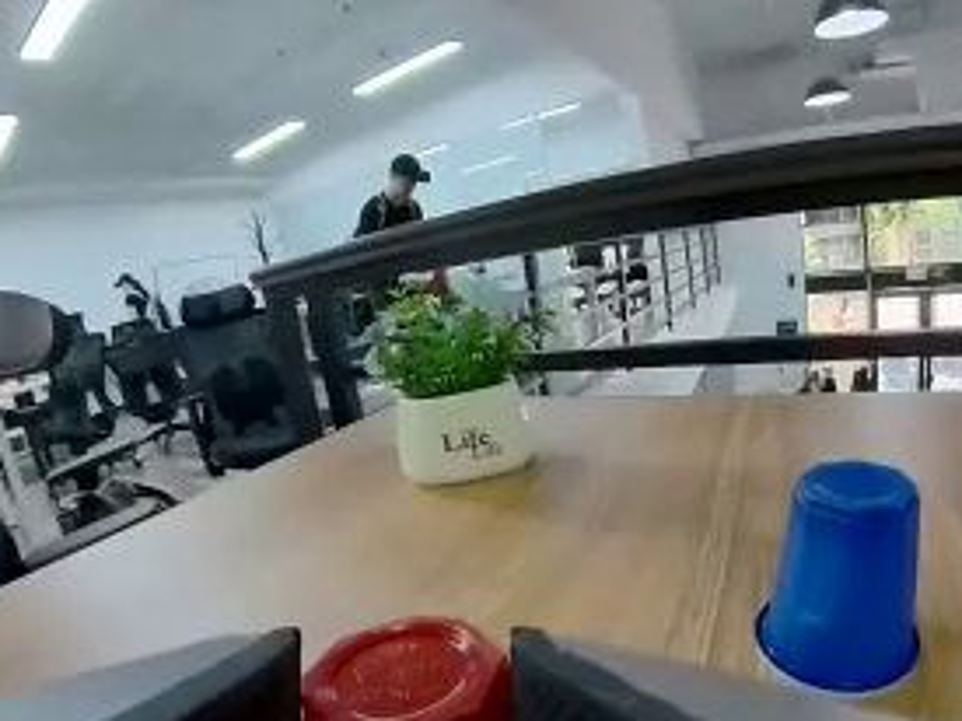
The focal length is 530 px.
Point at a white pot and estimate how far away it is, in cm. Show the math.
Pixel: (470, 435)
Edge pixels: (401, 446), (528, 425)
Apparent span = sqrt((528 - 401)^2 + (446 - 425)^2) = 129 px
Actual span: about 11.2 cm
Distance from the camera = focal length * actual span / apparent span = 530 * 11.2 / 129 = 46.0 cm
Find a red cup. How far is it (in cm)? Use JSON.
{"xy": [407, 708], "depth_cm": 9.0}
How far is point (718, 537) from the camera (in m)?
0.284
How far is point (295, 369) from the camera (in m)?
1.130
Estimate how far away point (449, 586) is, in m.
0.304
